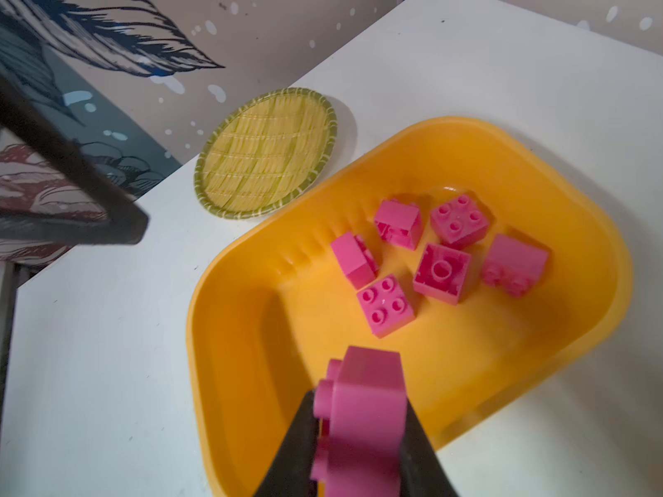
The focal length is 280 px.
Q: is the spot at pixel (206, 92) behind the spot at pixel (229, 311) depth-wise
A: yes
Q: what is distance of the spot at pixel (424, 176) to the camera
Give it in m.
A: 0.231 m
Q: So which is further, the spot at pixel (357, 302) or the spot at pixel (543, 480)?
A: the spot at pixel (357, 302)
